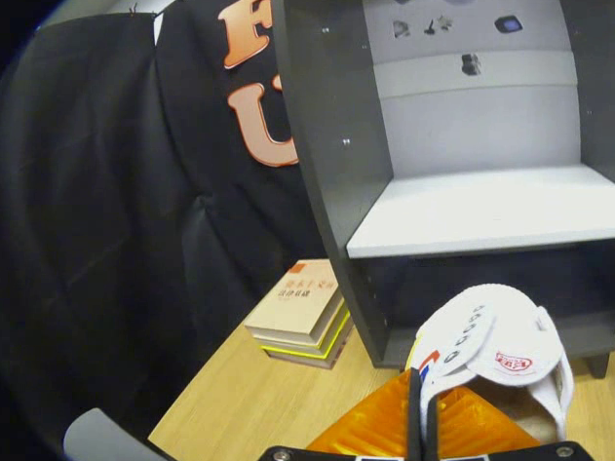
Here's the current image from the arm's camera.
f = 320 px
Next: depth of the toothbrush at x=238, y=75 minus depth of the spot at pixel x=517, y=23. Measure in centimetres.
I don't see the toothbrush anywhere in the frame.

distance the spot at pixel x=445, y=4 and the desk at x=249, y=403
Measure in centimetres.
86.8 cm

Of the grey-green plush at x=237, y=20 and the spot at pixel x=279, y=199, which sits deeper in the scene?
I can't tell, because I don't see any grey-green plush.

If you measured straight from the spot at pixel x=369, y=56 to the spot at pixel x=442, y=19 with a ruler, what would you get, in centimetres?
14.4 cm

